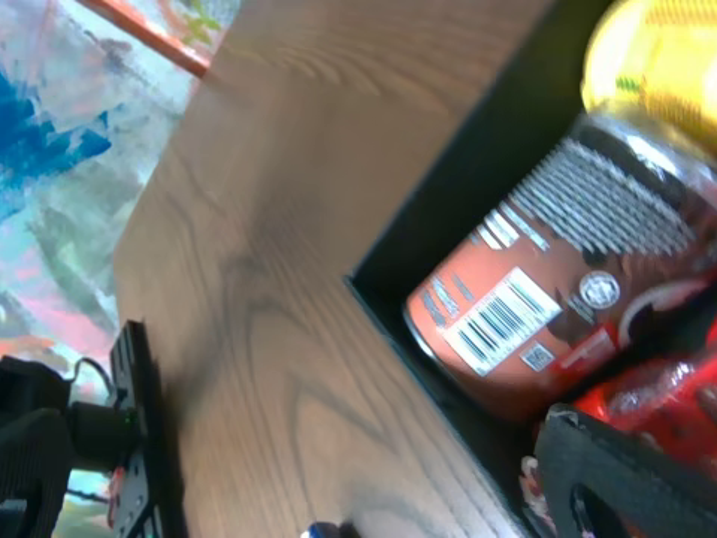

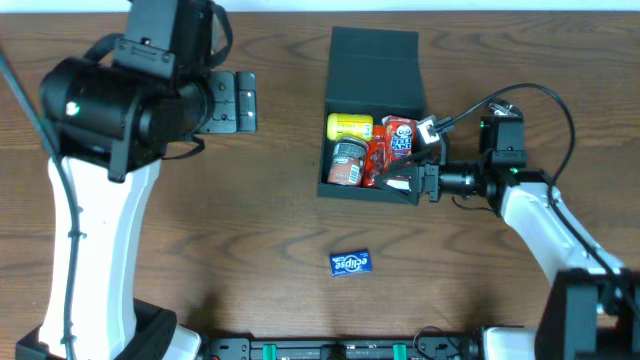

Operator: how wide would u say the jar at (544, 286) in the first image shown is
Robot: approx. 0.06 metres
